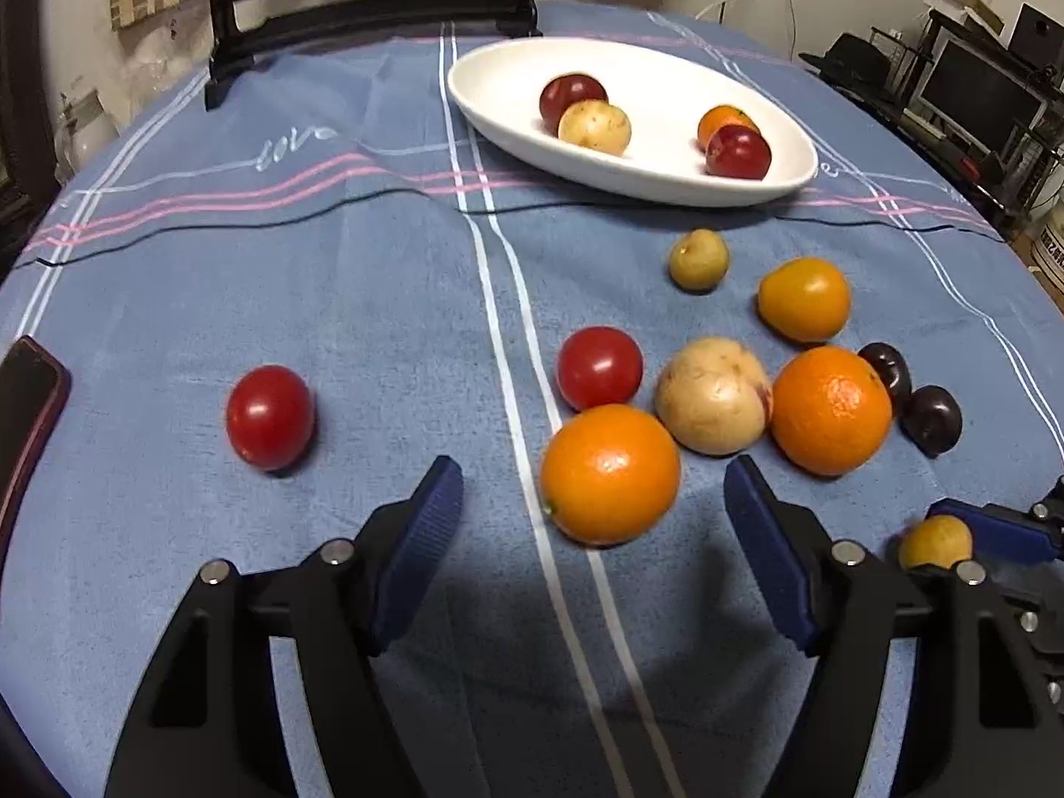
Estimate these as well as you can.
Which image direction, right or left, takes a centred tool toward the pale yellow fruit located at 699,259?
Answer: right
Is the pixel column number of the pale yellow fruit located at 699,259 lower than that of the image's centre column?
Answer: no
